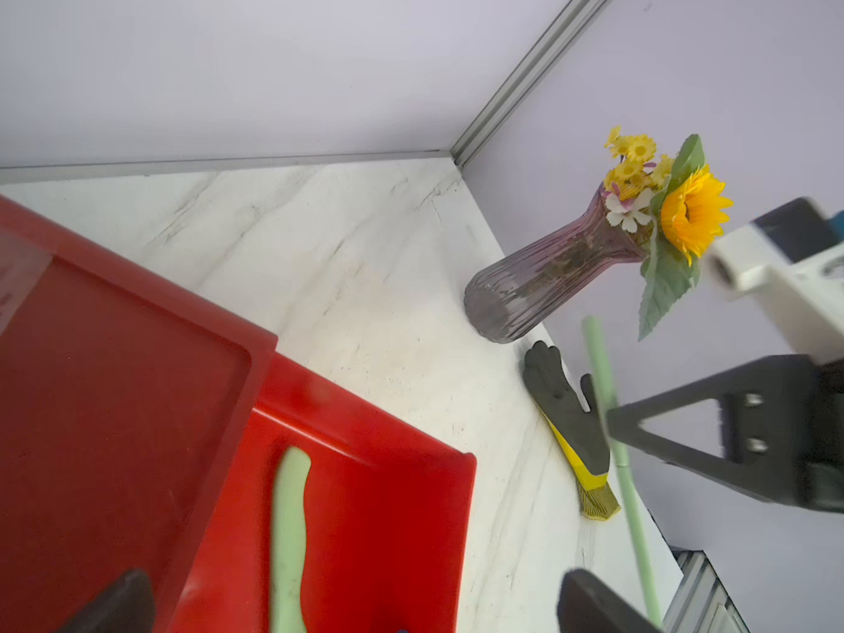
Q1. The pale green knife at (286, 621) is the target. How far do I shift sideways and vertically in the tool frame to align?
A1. Left by 0.037 meters, then down by 0.110 meters

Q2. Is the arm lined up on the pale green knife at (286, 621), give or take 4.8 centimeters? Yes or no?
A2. No

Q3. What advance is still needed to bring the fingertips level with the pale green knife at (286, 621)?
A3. 0.064 meters

